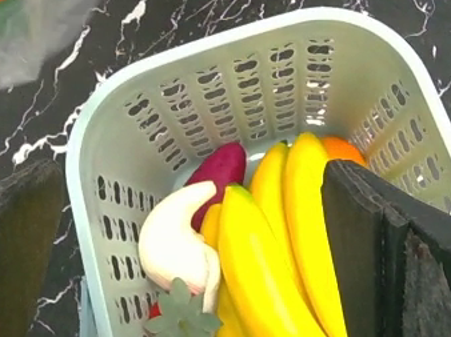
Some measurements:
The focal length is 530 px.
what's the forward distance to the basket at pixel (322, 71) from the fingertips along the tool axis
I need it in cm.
14.3 centimetres

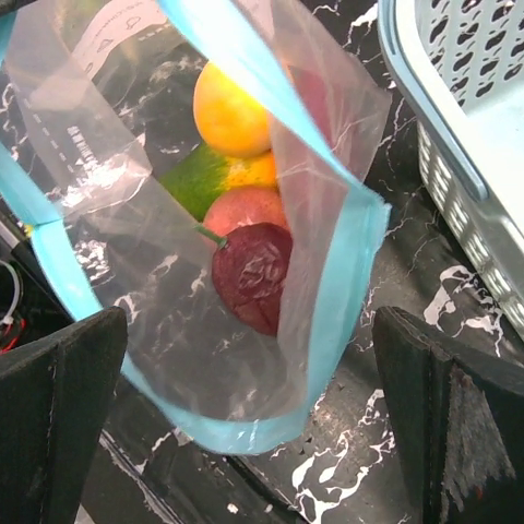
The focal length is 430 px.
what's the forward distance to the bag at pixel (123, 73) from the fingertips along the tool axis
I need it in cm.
31.9 centimetres

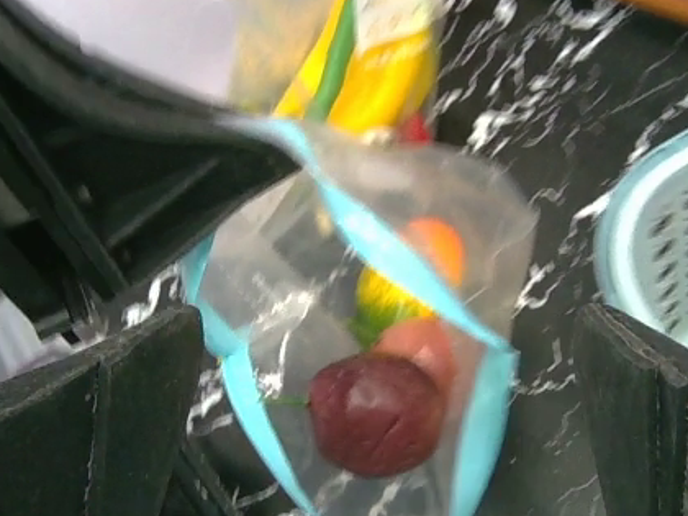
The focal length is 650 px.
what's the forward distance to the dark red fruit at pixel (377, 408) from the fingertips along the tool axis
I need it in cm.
3.6 centimetres

